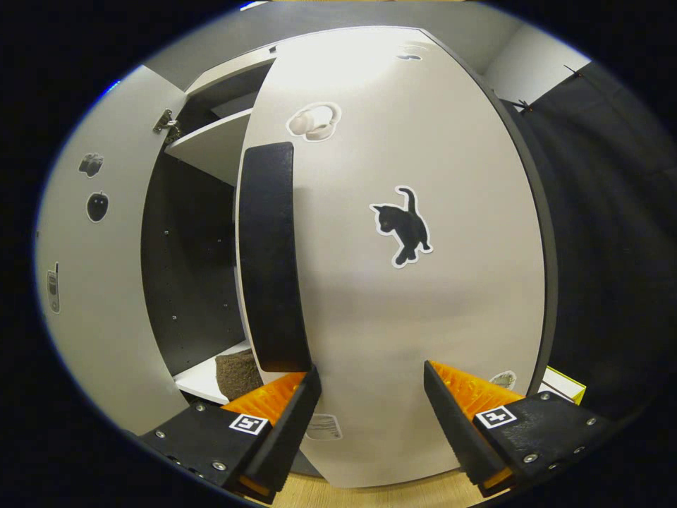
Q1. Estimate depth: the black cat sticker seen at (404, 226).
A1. around 14.7 centimetres

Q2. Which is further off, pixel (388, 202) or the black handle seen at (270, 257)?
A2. pixel (388, 202)

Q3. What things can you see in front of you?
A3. I can see a partly open cabinet with pale doors, a long black handle, several stickers, inner shelves and a fuzzy brown item inside.

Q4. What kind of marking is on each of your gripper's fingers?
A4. A black-and-white square tag

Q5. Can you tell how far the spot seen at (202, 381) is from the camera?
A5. around 26.8 centimetres

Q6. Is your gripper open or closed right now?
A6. Open

